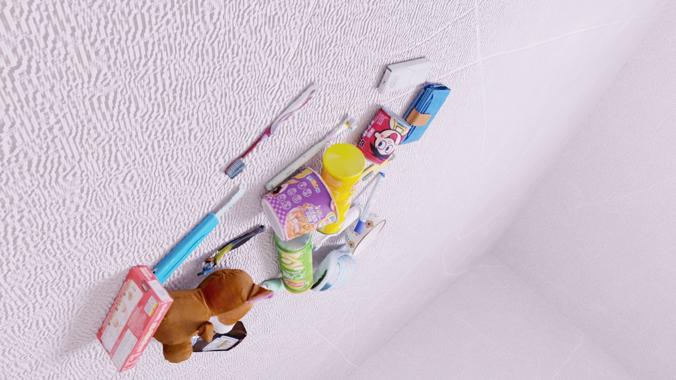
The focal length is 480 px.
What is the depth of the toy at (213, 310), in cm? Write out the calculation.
Edge pixels: (165, 359), (269, 290)
Real span parallel to the image plane ≈ 21.0 cm
Apparent span = √((269 − 165)² + (359 − 290)²) = 125 px
Distance from the camera = focal length × real span / apparent span = 480 × 21.0 / 125 = 80.6 cm
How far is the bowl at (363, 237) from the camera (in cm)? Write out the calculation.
Edge pixels: (380, 217), (349, 251)
Real span parallel to the image plane ≈ 10.9 cm
Apparent span = √((380 − 349)² + (251 − 217)²) = 46 px
Distance from the camera = focal length × real span / apparent span = 480 × 10.9 / 46 = 113.7 cm
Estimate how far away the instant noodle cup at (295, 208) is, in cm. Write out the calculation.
Edge pixels: (268, 220), (329, 189)
Real span parallel to the image plane ≈ 11.4 cm
Apparent span = √((329 − 268)² + (220 − 189)²) = 68 px
Distance from the camera = focal length × real span / apparent span = 480 × 11.4 / 68 = 80.5 cm
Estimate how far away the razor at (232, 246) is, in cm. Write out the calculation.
Edge pixels: (197, 275), (262, 225)
Real span parallel to the image plane ≈ 14.2 cm
Apparent span = √((262 − 197)² + (275 − 225)²) = 82 px
Distance from the camera = focal length × real span / apparent span = 480 × 14.2 / 82 = 83.1 cm
